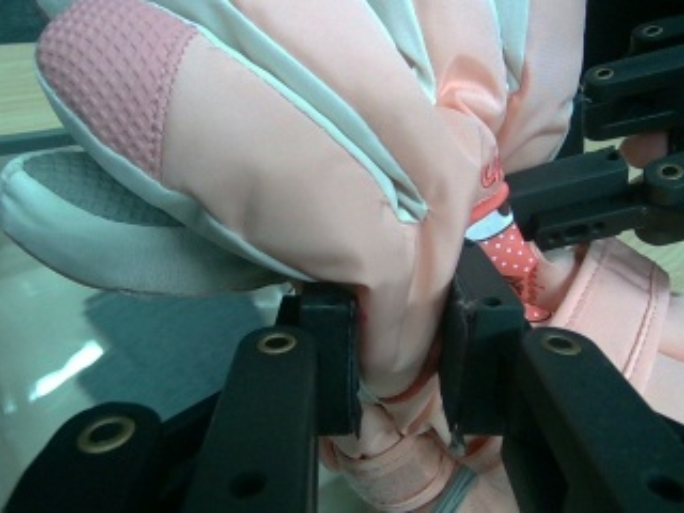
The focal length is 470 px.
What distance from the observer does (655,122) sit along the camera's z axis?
5.32 inches

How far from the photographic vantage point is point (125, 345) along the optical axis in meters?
0.28

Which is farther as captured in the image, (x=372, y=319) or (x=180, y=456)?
(x=372, y=319)

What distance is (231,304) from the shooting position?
0.31 m

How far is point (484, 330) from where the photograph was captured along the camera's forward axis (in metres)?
0.07

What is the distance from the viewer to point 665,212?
4.20 inches

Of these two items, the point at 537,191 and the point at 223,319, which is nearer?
the point at 537,191

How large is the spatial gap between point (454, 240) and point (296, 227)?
29mm

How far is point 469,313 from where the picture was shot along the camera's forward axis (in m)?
0.07

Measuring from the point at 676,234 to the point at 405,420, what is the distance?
8.0 centimetres

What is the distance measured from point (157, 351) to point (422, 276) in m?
0.24

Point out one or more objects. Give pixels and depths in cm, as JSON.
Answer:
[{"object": "glove", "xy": [323, 193], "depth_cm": 7.5}]

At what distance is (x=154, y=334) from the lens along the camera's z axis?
28.7 centimetres

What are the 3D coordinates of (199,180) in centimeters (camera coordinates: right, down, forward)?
(-2.2, -1.2, 7.3)

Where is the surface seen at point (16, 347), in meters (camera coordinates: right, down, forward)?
(-0.189, 0.053, 0.270)

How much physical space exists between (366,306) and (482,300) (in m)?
0.02

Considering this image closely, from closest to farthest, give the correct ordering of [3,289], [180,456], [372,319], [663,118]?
[180,456]
[372,319]
[663,118]
[3,289]

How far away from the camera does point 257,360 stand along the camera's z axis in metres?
0.07
